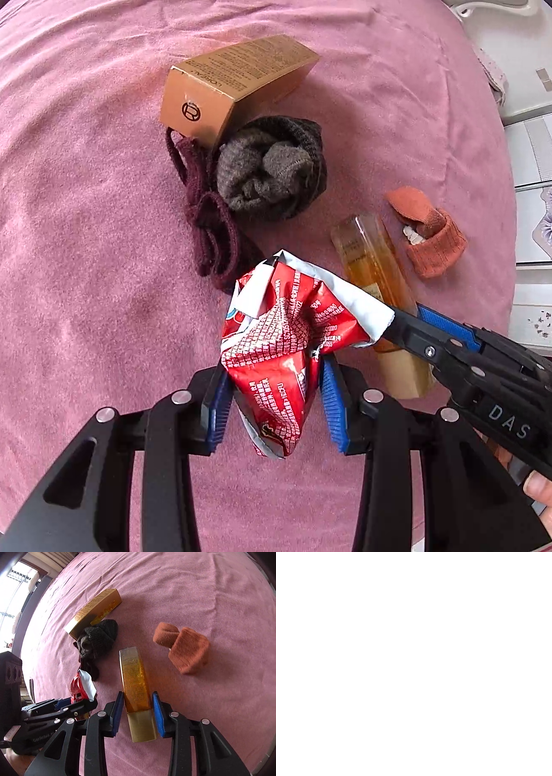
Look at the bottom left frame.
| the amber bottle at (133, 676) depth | 12.6 cm |
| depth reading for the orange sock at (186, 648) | 10.4 cm |
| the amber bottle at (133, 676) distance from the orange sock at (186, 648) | 6.8 cm |
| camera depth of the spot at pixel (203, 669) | 12.6 cm |
